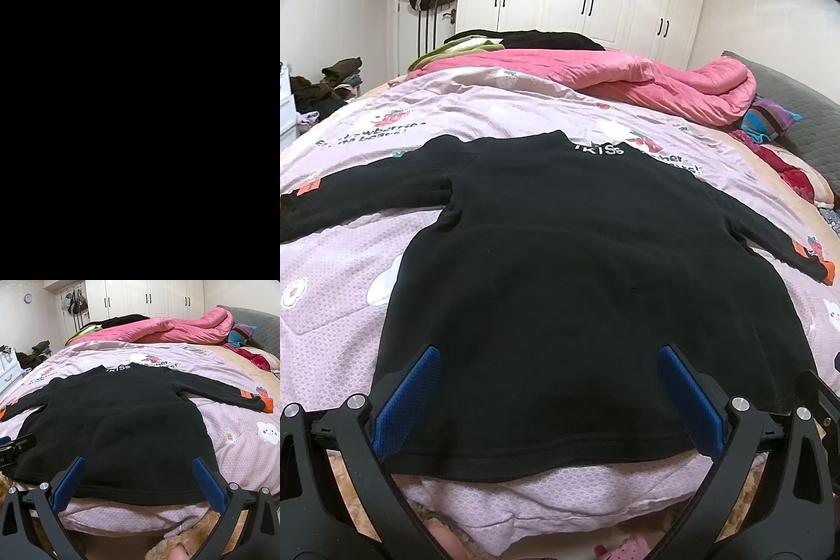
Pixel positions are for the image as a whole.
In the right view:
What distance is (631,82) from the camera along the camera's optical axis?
0.828 m

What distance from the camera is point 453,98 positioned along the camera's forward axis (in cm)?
47.5

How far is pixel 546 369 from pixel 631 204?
0.790 feet

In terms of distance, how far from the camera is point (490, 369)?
151 millimetres

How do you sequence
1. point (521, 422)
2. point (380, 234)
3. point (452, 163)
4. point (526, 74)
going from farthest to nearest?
point (526, 74), point (452, 163), point (380, 234), point (521, 422)

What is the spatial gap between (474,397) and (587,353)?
7.8cm

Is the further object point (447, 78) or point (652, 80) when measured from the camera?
point (652, 80)

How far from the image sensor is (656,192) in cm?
35.2

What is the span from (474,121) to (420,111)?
0.182 m

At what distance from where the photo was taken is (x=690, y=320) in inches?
8.12

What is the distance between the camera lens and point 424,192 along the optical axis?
0.836 feet

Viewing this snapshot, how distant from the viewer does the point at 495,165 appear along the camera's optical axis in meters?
0.309

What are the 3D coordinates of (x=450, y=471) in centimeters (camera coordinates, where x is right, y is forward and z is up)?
(-6.0, 11.2, -10.9)

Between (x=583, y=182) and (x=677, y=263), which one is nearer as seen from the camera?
(x=677, y=263)

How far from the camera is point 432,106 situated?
1.504 ft

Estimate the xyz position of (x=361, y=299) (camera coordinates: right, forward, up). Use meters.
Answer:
(-0.159, 0.169, -0.017)

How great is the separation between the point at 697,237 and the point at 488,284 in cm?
26.0
